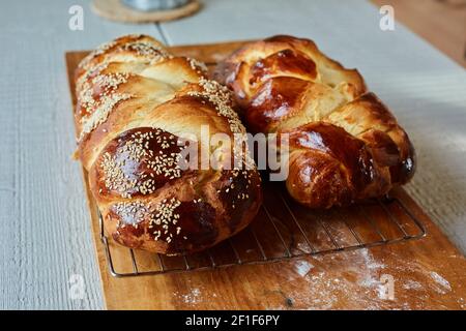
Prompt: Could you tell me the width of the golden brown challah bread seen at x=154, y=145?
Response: ~0.131 meters.

